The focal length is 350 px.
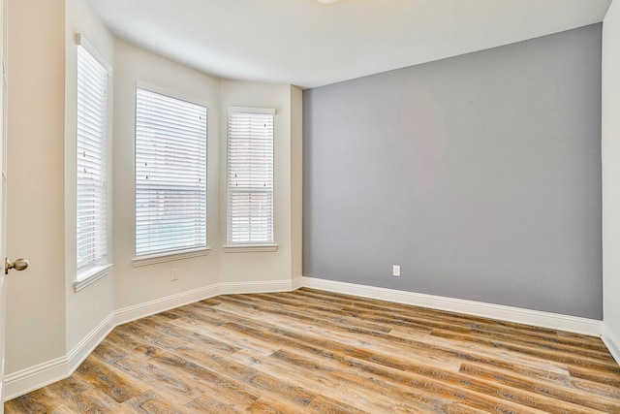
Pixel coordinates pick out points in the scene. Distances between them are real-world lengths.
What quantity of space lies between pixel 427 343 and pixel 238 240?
247 cm

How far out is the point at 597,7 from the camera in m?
2.65

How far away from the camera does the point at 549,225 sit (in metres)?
3.11

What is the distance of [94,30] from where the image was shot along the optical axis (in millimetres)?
2760

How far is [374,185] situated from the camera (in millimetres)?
4098

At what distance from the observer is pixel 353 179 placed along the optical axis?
4258 mm

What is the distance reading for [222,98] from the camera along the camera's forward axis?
427 cm

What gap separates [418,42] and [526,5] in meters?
0.88

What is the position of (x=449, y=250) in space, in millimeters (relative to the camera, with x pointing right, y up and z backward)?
(1445, -450, -3617)

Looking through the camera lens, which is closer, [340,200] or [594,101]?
[594,101]

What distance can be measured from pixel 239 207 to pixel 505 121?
9.86 ft

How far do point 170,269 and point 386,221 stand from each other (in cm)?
243

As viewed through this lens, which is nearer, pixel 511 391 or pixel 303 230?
pixel 511 391

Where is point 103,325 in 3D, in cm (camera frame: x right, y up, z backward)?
(-174, -100, -296)

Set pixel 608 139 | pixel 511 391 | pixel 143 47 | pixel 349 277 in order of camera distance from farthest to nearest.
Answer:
pixel 349 277, pixel 143 47, pixel 608 139, pixel 511 391

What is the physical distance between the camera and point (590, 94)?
2.94m

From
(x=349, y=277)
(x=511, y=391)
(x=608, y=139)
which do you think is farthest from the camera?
(x=349, y=277)

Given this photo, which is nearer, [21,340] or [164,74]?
[21,340]

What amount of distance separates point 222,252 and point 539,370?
10.8 feet

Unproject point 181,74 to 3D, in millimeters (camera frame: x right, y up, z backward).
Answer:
(-1390, 1438, -3795)

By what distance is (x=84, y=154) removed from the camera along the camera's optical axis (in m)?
2.67

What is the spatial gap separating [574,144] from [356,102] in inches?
87.3

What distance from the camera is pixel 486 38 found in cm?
314
